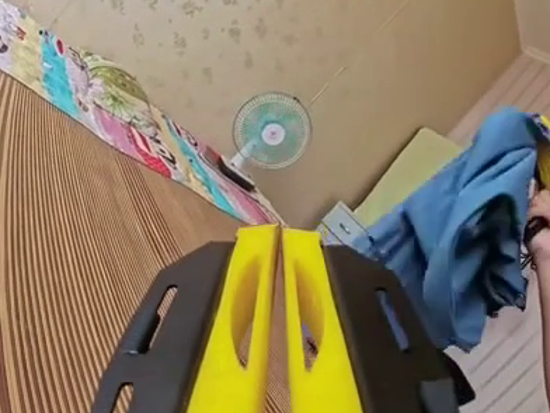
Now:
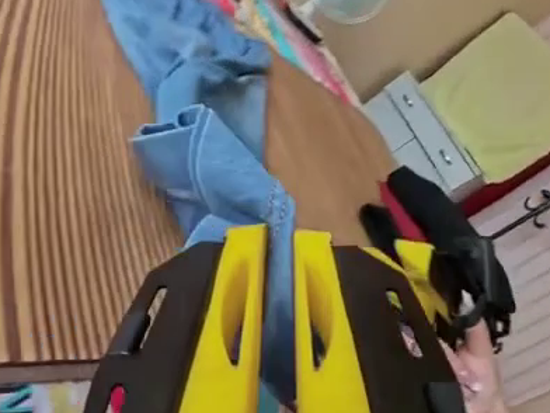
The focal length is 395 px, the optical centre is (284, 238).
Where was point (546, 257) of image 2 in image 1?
[508, 344]
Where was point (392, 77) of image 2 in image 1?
[326, 211]
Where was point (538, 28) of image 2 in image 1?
[450, 136]
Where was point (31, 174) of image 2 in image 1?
[15, 321]
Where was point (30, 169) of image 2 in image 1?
[14, 317]
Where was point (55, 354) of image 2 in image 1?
out of view
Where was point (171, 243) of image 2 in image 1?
hidden
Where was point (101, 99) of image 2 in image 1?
[64, 260]
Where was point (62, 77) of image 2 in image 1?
[31, 244]
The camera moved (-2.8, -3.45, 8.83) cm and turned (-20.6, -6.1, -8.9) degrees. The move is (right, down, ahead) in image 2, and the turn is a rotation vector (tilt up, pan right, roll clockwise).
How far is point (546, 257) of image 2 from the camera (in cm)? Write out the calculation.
In image 1: (508, 344)
Lens distortion: too large to triangulate
Estimated depth ≈ 240.8 cm
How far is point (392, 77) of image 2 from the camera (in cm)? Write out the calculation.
In image 1: (326, 211)
Lens distortion: too large to triangulate
Estimated depth ≈ 258.7 cm
